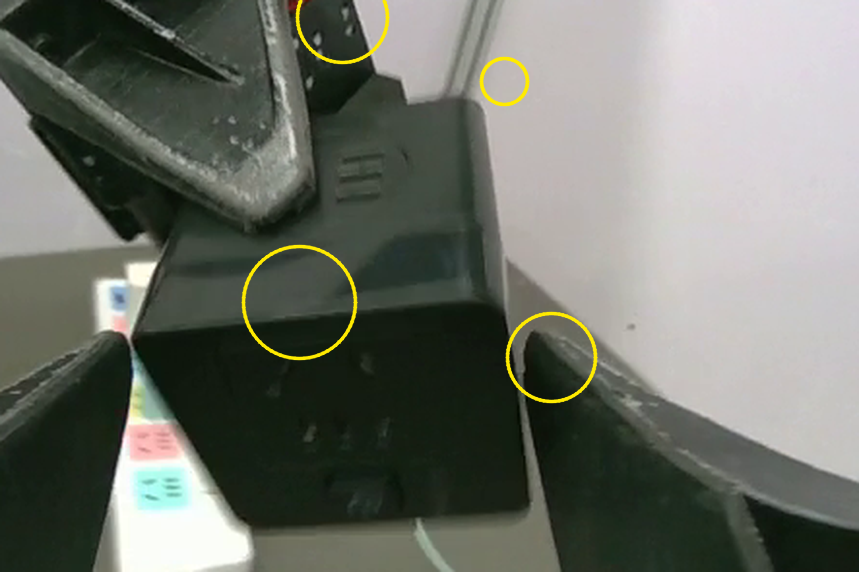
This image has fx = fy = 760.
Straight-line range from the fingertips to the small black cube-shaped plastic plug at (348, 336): 3.9 cm.
